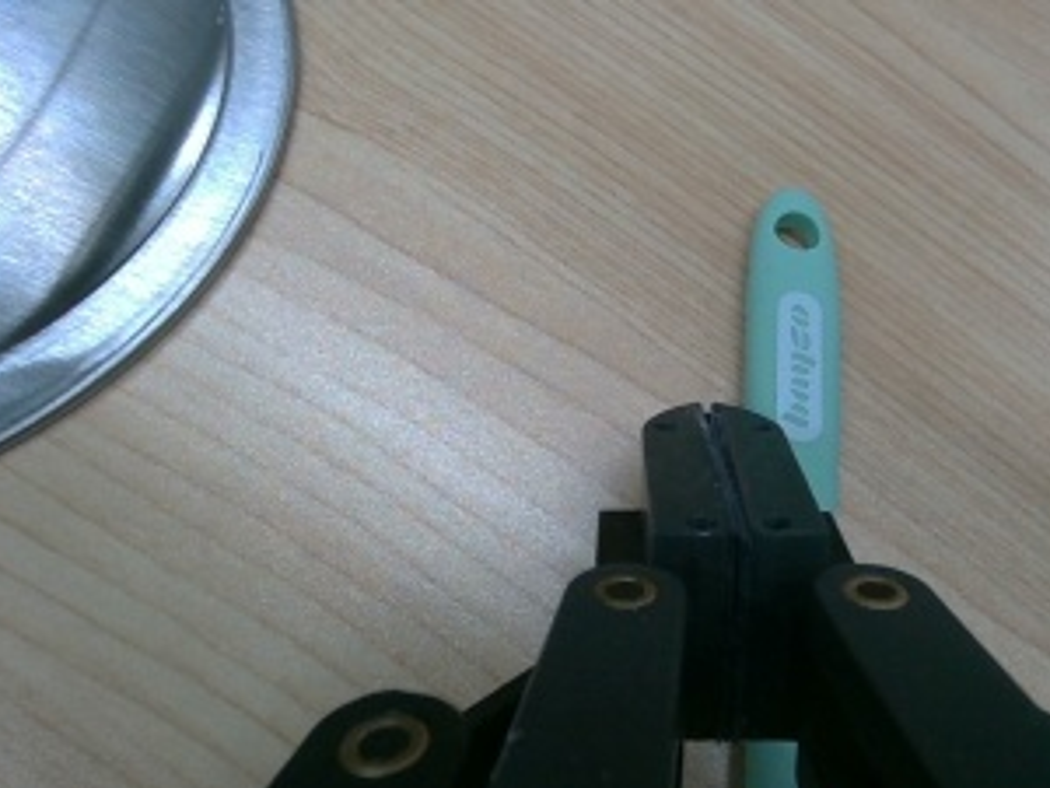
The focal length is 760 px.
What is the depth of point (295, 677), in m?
0.099
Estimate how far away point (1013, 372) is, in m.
0.128
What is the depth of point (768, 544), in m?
0.072
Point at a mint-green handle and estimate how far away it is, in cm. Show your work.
Location: (789, 376)
Edges: (747, 350), (838, 350)
Apparent size = 838 - 747 = 91 px
Physical size ≈ 1.4 cm
Distance from the camera = focal length * physical size / apparent size = 760 * 1.4 / 91 = 11.7 cm
